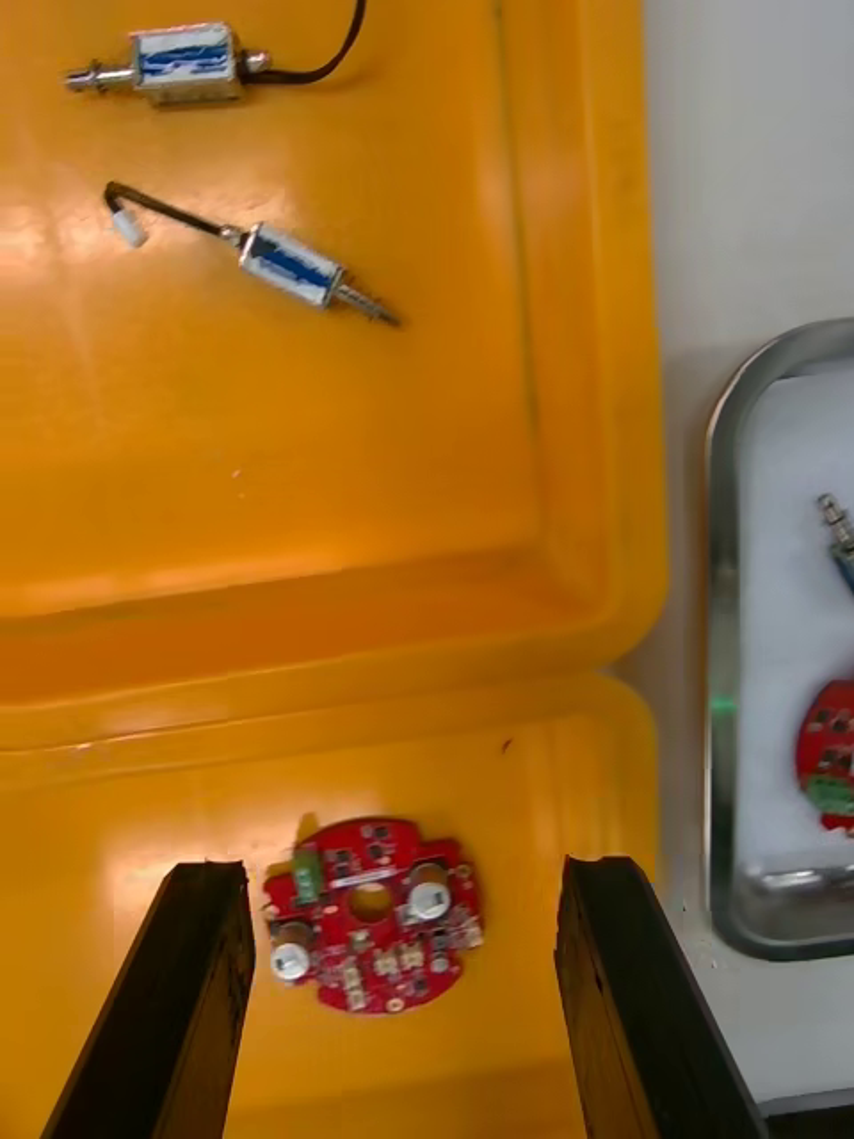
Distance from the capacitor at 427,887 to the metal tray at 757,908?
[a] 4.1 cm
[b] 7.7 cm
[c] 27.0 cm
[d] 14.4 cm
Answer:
[d] 14.4 cm
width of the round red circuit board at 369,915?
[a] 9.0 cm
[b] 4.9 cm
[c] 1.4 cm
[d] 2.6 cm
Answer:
[a] 9.0 cm
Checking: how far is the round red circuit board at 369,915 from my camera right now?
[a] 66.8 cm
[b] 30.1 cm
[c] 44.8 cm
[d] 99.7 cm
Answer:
[b] 30.1 cm
